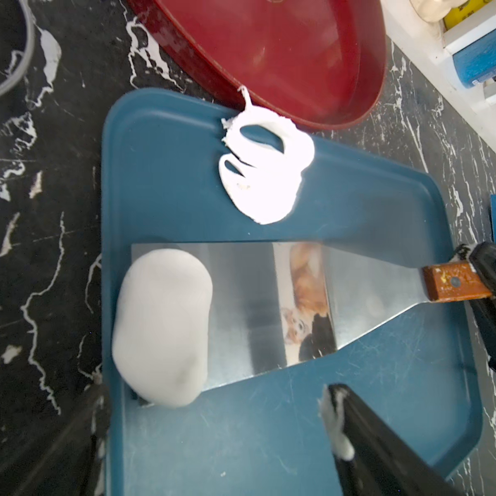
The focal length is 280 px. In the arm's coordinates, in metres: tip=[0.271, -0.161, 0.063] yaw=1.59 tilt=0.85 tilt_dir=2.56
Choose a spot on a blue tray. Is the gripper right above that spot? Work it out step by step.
Blue tray: pixel (244, 441)
Going straight down, the gripper lands at: (161, 367)
Error right in the picture ≈ 0.049 m
Error up in the picture ≈ -0.041 m
Picture right, in the arm's axes = (cos(yaw), sin(yaw)) = (cos(1.59), sin(1.59)) = (-0.019, 1.000)
Picture up, in the arm's axes = (-sin(yaw), cos(yaw)) = (-1.000, -0.019)
Move = error right * picture right + error up * picture up = 0.049 * (-0.019, 1.000) + (-0.041) * (-1.000, -0.019) = (0.040, 0.050) m
Goal = tip + move = (0.271, -0.161) + (0.040, 0.050) = (0.311, -0.111) m
Length of the move = sqrt(0.040^2 + 0.050^2) = 0.064 m
Lined up (within 0.02 m)? 0.064 >= 0.02, so no
